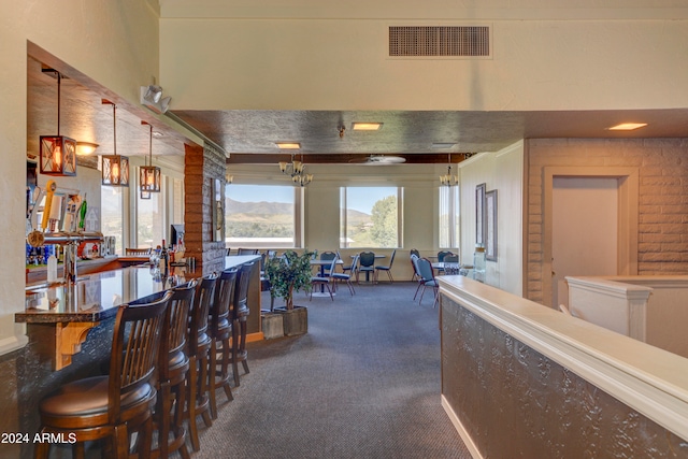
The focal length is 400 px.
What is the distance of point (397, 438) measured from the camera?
2.54 m

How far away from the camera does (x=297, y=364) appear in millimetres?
3873

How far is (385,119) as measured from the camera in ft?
11.3

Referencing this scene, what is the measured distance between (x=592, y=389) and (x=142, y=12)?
11.2 ft

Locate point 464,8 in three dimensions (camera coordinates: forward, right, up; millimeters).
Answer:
(3121, 949, 1737)

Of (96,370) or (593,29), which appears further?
(593,29)

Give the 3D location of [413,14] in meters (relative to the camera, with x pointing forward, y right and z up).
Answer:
(3.13, 0.55, 1.69)

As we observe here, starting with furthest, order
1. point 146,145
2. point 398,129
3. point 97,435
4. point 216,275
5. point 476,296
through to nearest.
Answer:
1. point 146,145
2. point 398,129
3. point 216,275
4. point 476,296
5. point 97,435

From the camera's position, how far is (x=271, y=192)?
33.1 ft

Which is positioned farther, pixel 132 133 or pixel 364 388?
pixel 132 133

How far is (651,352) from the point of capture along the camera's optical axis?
110cm

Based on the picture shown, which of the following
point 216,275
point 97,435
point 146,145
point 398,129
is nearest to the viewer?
point 97,435

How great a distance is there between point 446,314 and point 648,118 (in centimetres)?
252

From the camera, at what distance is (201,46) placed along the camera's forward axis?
3.13 meters

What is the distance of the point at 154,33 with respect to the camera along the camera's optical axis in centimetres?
304

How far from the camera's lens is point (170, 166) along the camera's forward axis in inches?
308

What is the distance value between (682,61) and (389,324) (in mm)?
4119

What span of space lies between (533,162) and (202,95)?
3423 millimetres

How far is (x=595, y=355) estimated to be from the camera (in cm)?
114

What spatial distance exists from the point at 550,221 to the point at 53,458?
15.0 ft

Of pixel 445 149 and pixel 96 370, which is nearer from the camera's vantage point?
pixel 96 370

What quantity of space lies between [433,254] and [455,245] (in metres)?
0.57

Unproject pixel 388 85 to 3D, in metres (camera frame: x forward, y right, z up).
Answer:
(3.15, 0.35, 1.14)
